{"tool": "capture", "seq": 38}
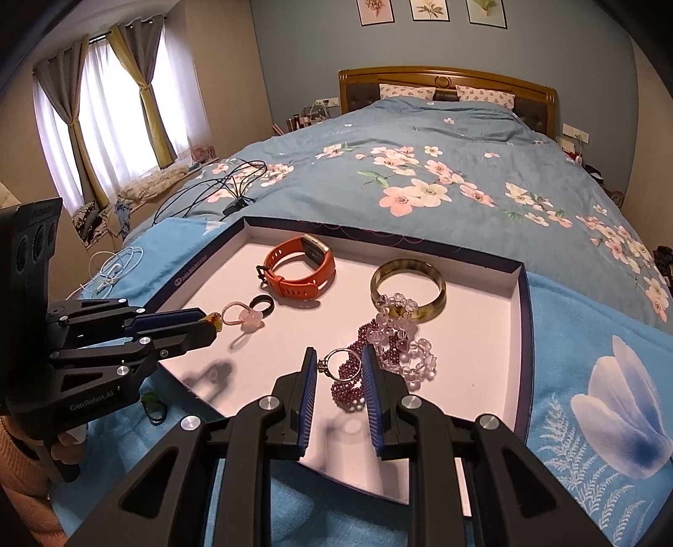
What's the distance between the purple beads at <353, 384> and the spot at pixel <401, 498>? 7.8 centimeters.
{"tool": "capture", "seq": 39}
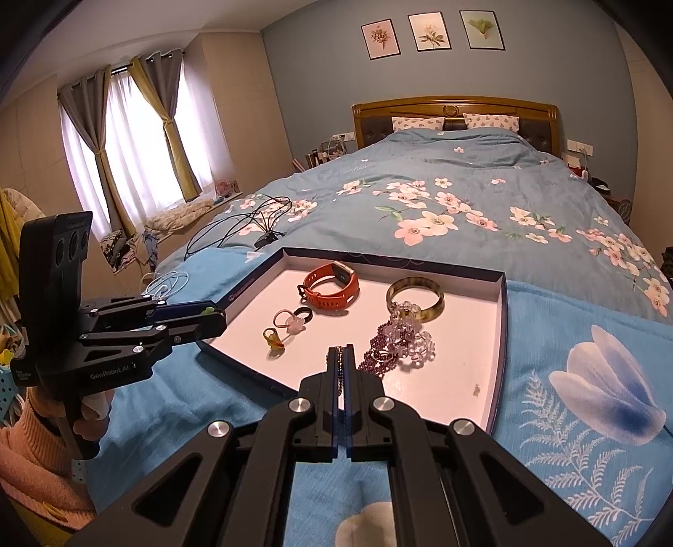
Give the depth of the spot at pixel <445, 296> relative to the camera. 26.1 centimeters.
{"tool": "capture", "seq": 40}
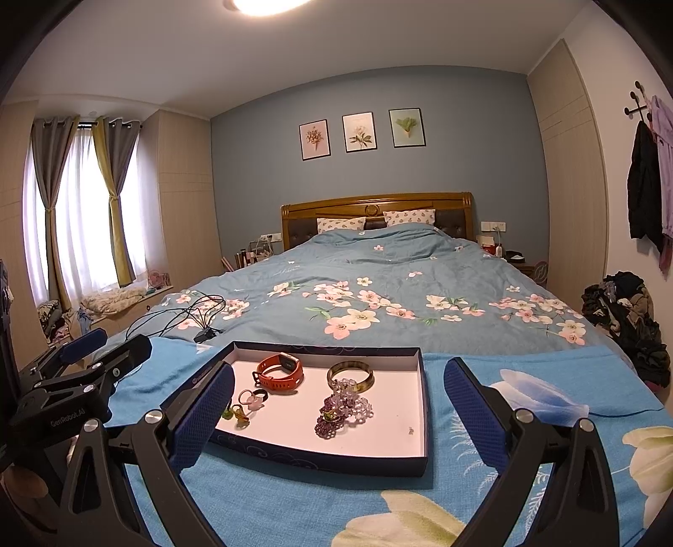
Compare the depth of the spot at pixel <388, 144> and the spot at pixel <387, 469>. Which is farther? The spot at pixel <388, 144>.
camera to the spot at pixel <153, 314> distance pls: 90.3 centimeters.
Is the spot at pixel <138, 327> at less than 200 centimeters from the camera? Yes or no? Yes.
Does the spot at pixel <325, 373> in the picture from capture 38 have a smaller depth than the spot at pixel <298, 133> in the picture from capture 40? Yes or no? Yes.
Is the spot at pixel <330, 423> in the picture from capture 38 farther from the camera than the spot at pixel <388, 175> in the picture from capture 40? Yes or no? No.
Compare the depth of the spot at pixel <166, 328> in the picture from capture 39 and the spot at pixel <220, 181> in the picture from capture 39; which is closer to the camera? The spot at pixel <166, 328> in the picture from capture 39.
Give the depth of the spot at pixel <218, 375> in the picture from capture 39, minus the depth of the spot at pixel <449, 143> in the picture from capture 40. -165.2 centimeters.
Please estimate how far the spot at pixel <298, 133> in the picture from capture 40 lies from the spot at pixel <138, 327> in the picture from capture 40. 227.5 centimeters.
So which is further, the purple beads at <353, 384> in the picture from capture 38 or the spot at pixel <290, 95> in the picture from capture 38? The spot at pixel <290, 95> in the picture from capture 38.
